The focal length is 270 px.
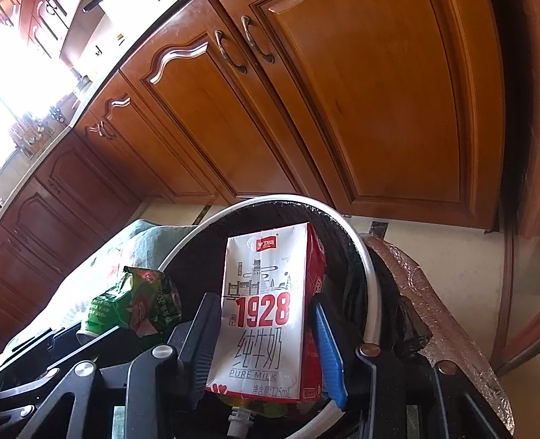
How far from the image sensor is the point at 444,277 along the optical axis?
1.788ft

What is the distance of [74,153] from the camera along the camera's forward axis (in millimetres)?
1250

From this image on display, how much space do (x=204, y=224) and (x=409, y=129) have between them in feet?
1.427

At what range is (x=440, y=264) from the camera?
56.7cm

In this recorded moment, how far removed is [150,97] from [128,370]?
2.794 feet

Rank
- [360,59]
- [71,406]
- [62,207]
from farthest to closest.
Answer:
[62,207]
[360,59]
[71,406]

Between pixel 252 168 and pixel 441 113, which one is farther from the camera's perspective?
pixel 252 168

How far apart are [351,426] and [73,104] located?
221.8cm

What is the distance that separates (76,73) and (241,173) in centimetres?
202.3

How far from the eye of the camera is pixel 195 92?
0.634 meters

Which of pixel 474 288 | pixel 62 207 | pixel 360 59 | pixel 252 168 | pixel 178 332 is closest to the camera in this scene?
pixel 178 332

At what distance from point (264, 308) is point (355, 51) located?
453 mm

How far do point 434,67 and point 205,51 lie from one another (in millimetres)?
461

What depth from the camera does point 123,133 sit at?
99.1cm

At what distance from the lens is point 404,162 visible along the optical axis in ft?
1.743

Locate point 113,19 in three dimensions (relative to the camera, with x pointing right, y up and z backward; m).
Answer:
(-0.688, 0.912, -0.817)

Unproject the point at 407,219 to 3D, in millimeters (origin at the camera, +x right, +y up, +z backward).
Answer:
(368, 3, -662)

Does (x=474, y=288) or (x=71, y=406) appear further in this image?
(x=474, y=288)

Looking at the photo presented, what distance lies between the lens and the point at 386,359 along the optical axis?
2.74 inches

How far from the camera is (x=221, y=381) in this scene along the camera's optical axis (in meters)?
0.102

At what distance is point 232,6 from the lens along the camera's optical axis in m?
0.395

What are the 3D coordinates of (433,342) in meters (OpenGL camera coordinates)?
(0.238, -0.174, -0.311)

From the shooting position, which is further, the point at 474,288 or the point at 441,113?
the point at 474,288
